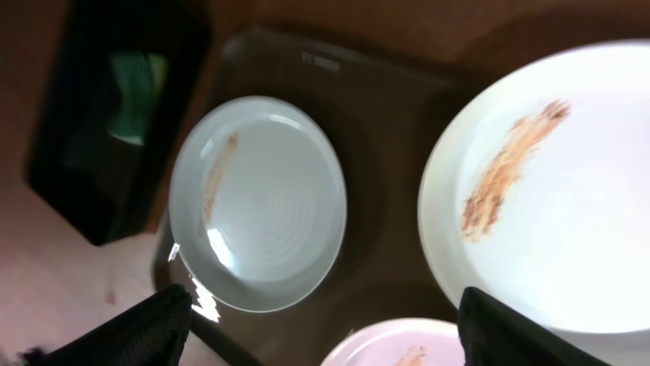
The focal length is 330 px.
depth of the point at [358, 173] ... 27.1 cm
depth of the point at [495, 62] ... 23.2 cm
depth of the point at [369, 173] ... 26.7 cm
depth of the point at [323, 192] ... 28.1 cm
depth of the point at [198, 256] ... 32.8 cm
